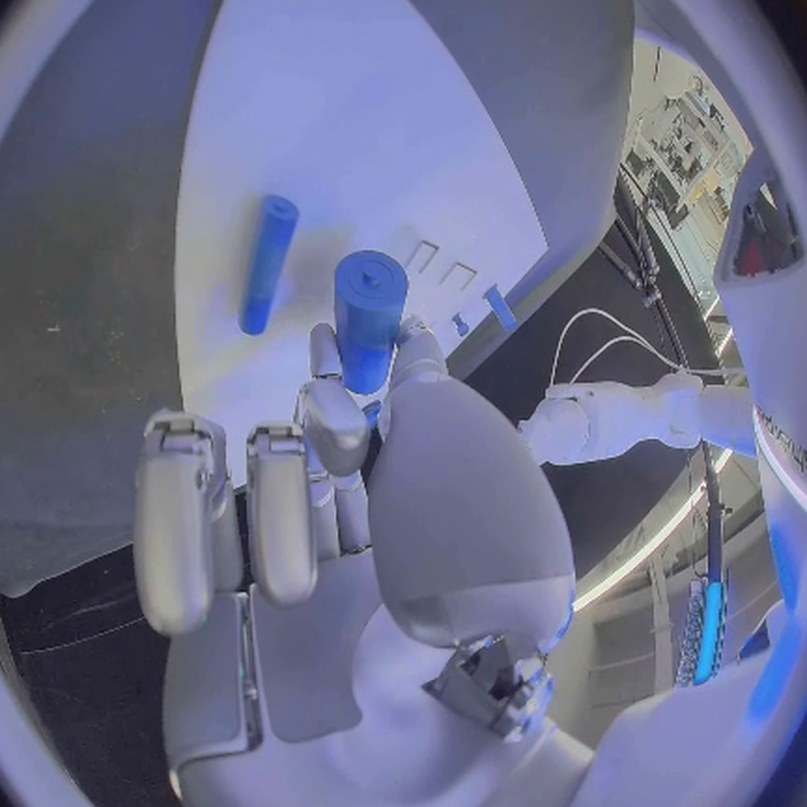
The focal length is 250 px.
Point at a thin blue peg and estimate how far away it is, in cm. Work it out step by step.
Position in the image: (269, 262)
Endpoints: (249, 332), (283, 198)
Apparent span = sqrt((283 - 249)**2 + (332 - 198)**2) = 138 px
True span ~ 4.8 cm
Distance from the camera = focal length * true span / apparent span = 250 * 4.8 / 138 = 8.7 cm
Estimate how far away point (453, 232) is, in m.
0.153
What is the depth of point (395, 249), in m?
0.137
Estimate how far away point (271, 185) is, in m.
0.073
